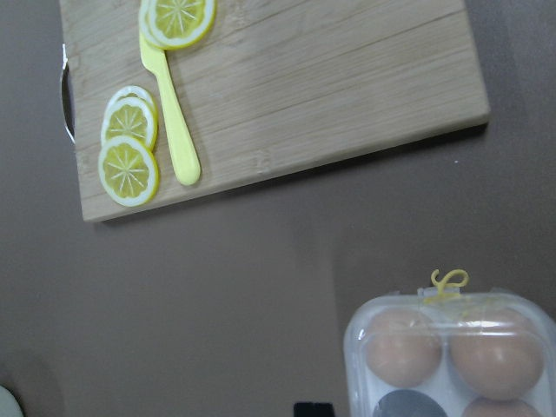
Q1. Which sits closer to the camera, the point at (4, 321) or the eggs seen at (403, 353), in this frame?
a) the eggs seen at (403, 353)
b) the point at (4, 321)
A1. a

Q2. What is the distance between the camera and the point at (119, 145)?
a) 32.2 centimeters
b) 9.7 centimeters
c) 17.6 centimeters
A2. a

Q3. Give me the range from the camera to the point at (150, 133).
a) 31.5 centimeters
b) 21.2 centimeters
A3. a

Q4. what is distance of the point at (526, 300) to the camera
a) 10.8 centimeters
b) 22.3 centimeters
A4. b

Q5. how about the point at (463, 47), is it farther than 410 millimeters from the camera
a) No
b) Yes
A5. a

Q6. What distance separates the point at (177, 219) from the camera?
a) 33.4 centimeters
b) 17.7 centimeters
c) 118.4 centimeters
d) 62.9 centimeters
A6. a

